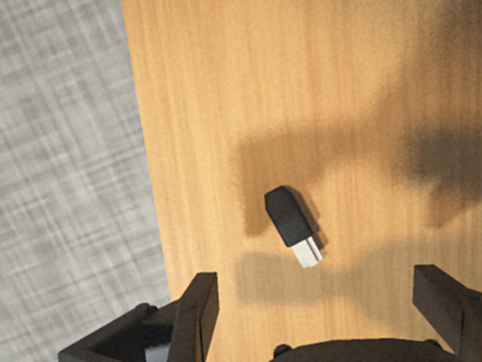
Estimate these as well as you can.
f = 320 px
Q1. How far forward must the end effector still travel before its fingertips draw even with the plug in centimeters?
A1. 2.5 cm ahead.

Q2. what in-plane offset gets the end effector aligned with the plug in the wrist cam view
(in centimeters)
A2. I'd say 0.8 cm to the left and 2.1 cm up.

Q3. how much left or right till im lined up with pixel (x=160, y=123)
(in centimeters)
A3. Just about 7.7 cm to the left.

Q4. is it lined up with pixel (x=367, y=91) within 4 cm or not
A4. No

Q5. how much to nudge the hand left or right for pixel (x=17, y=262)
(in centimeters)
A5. About 15.9 cm to the left.

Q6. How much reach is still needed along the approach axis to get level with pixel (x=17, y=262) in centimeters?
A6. Pixel (x=17, y=262): 3.6 cm.

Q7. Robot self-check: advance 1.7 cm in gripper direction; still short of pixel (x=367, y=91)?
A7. Yes

